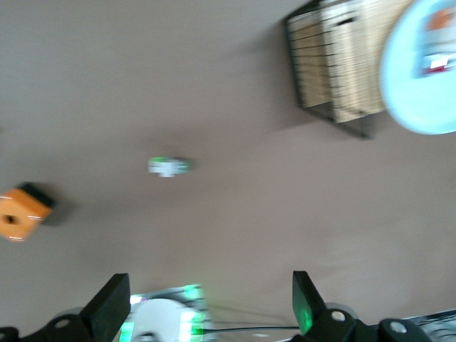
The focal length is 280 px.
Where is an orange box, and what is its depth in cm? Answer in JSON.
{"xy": [26, 206], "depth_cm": 50.2}
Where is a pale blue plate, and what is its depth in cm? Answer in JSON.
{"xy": [420, 102], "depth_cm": 35.7}
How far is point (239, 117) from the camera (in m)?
0.53
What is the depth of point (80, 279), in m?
0.65
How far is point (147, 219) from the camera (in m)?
0.60
